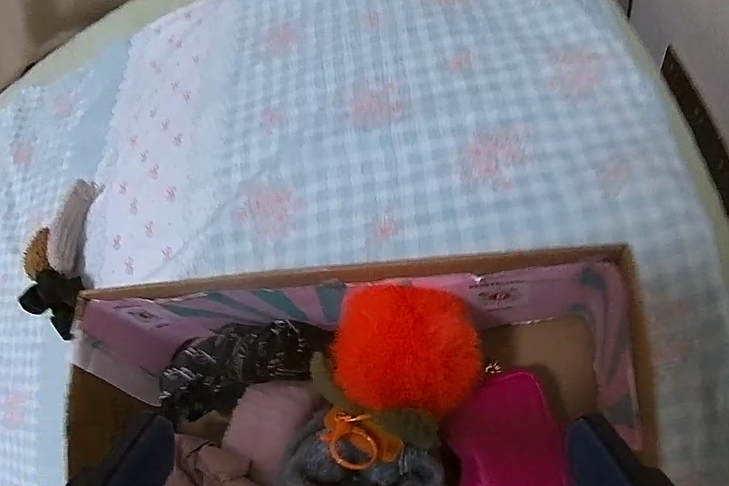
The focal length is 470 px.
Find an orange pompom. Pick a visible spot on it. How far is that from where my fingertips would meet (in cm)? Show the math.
Where the fingertips would meet: at (373, 413), depth ≈ 12.9 cm
Orange pompom: at (405, 352), depth ≈ 19.2 cm
Ahead = object depth - fingertip depth = 19.2 - 12.9 = 6.3 cm
Right of the fingertips ≈ 1.4 cm
Down from the fingertips ≈ -0.8 cm
Straight-line distance = √(ahead² + right² + down²) = √(6.3² + 1.4² + (-0.8)²) = 6.5 cm
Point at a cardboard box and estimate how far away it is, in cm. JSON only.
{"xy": [96, 398], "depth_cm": 23.7}
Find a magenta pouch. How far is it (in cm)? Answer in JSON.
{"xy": [511, 473], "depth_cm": 19.2}
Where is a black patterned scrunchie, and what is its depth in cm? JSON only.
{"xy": [239, 360], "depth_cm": 25.3}
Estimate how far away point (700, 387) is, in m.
0.204
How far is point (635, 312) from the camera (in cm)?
15.5
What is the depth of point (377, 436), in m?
0.193
